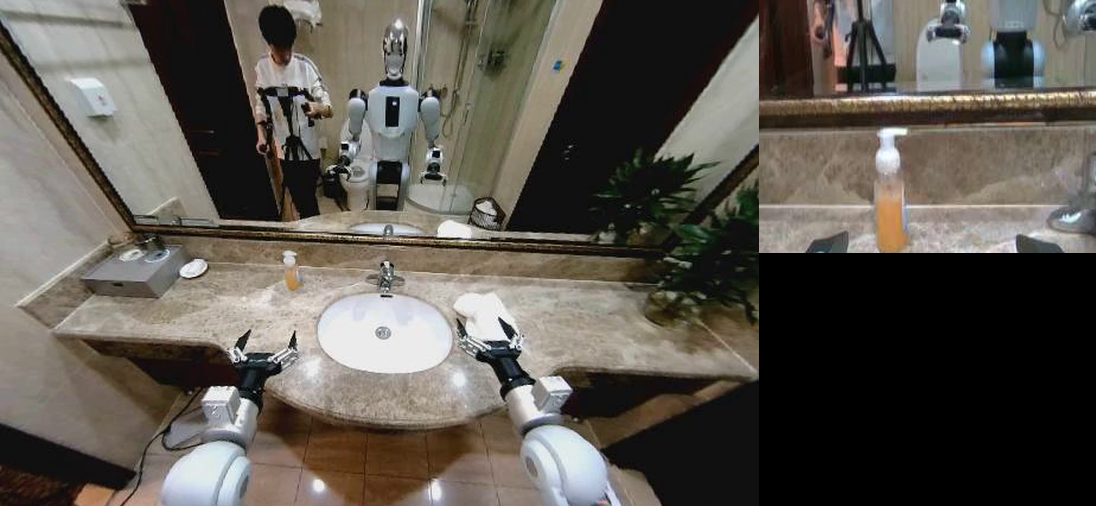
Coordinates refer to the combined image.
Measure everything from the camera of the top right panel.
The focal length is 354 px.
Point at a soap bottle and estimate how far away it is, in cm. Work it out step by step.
Position in the image: (890, 208)
Edges: (874, 191), (905, 190)
Apparent size = √((905 - 874)² + (191 - 190)²) = 31 px
Real size ≈ 5.1 cm
Depth = focal length · real size / apparent size = 354 · 5.1 / 31 = 58.2 cm
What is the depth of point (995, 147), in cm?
65.2
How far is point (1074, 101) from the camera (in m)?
0.620
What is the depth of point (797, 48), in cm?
192.8
